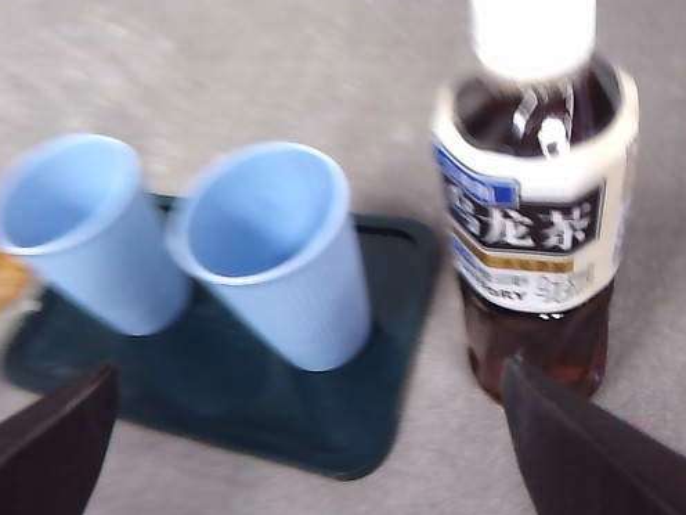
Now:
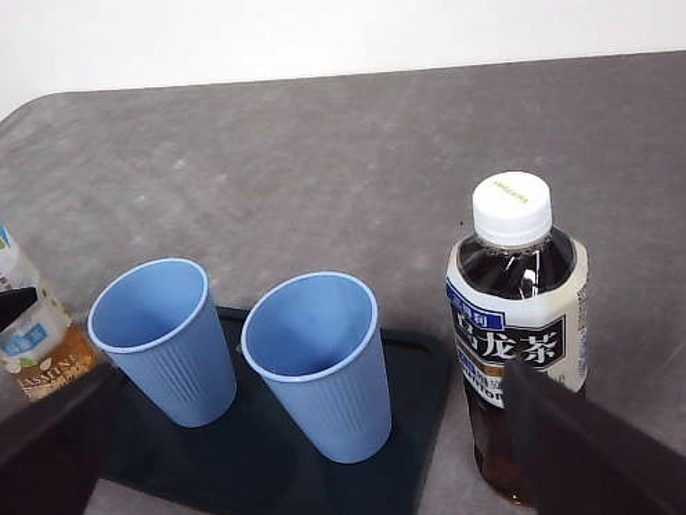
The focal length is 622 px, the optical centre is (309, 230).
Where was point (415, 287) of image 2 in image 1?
[396, 163]
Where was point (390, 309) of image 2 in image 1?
[365, 190]
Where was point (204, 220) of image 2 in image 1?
[147, 97]
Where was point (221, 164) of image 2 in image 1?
[167, 29]
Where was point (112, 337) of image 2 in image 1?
[25, 235]
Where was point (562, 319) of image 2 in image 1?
[600, 185]
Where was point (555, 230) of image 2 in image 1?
[594, 53]
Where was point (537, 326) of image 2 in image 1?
[564, 196]
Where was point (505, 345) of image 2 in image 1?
[517, 226]
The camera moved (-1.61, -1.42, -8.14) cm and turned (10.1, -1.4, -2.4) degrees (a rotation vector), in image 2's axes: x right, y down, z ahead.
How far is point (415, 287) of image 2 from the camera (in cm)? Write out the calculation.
Same point in image 1: (396, 163)
Lens distortion: small
With the camera's turn undone = (396, 163) rotated by (-10.1, 1.4, 2.4) degrees = (412, 277)
Shift in y = 277 − 287 = -10 px
Pixels from centre = 277 − 230 = 47 px
Depth = (focal length × move down − pixels from centre × move ahead) ÷ shift = (622 × (-1.42) − 47 × (-8.14)) ÷ (-10) = (-883.24 − (-382.58)) ÷ (-10) = -500.66 ÷ (-10) = 50.1 cm
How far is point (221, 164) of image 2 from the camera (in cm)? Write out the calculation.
Same point in image 1: (167, 29)
Lens distortion: small
With the camera's turn undone = (167, 29) rotated by (-10.1, 1.4, 2.4) degrees = (194, 140)
Shift in x = 194 − 221 = -27 px
Pixels from centre = 194 − 309 = -115 px
Depth = (focal length × move right − pixels from centre × move ahead) ÷ shift = (622 × (-1.61) − (-115) × (-8.14)) ÷ (-27) = (-1001.42 − 936.1) ÷ (-27) = -1937.52 ÷ (-27) = 71.8 cm
